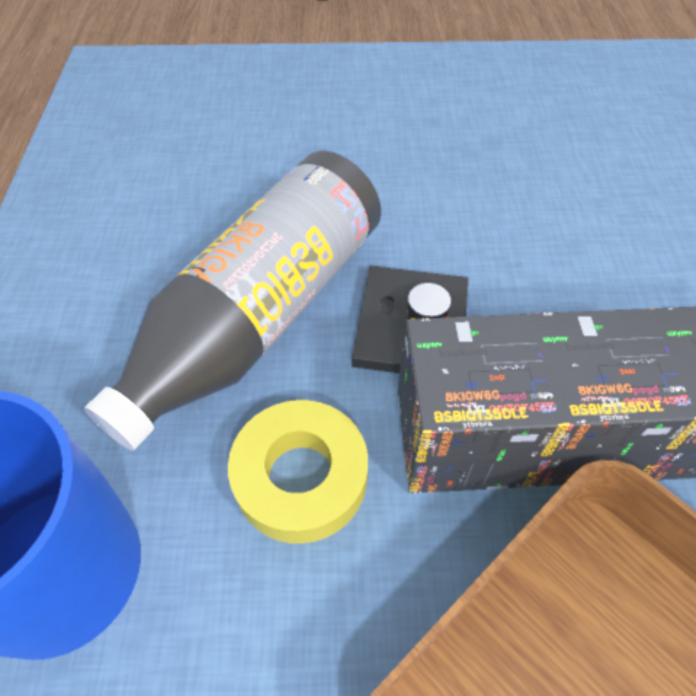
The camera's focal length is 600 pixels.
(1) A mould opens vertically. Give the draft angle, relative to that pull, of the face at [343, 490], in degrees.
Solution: ~90°
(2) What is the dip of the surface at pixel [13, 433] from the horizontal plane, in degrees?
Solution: ~89°
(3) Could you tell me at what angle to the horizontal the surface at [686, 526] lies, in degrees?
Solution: ~90°
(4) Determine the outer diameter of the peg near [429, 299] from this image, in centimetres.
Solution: ~2.3 cm
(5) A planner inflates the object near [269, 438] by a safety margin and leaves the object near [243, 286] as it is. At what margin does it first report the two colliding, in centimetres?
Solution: ~2.1 cm
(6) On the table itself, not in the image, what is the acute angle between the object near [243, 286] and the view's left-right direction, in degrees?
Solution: ~57°
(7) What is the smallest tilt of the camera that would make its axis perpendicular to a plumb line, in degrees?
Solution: ~55°
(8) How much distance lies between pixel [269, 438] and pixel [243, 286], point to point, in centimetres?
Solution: ~7.5 cm
